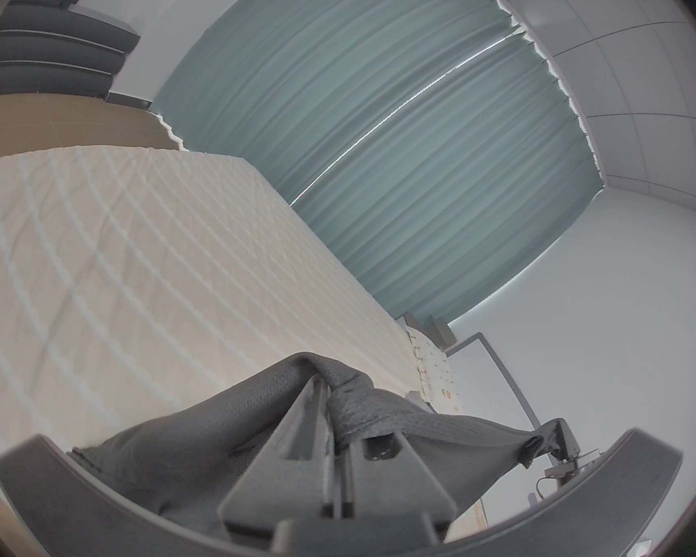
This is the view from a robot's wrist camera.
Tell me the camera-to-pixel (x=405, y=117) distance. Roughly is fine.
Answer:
Close to 1.2 metres.
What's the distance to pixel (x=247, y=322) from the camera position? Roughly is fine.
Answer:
Depth: 0.4 metres.
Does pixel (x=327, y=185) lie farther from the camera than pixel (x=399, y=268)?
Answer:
No
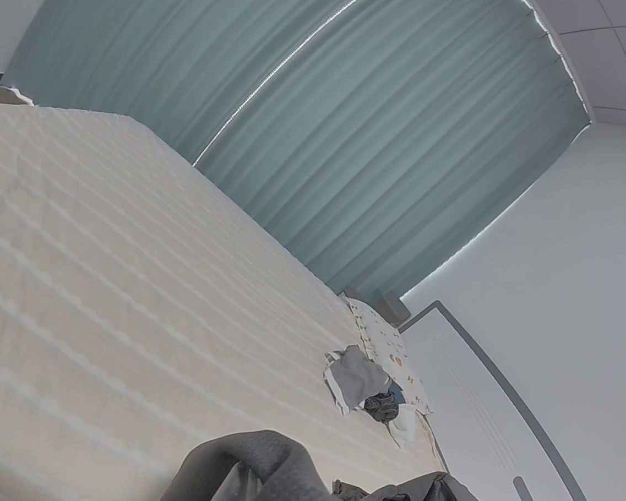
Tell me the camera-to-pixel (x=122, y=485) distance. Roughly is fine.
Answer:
Close to 0.2 metres.
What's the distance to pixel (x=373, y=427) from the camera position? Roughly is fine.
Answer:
Depth: 0.8 metres.
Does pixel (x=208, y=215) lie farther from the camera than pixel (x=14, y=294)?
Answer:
Yes
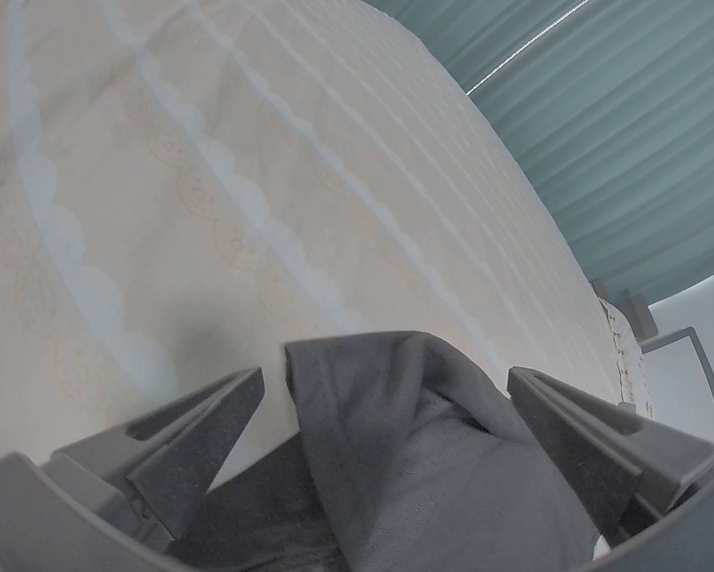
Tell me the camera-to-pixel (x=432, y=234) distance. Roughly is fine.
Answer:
Close to 0.2 metres.
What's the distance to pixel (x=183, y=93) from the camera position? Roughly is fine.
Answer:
Depth: 0.1 metres.
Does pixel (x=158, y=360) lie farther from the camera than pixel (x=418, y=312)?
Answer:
No
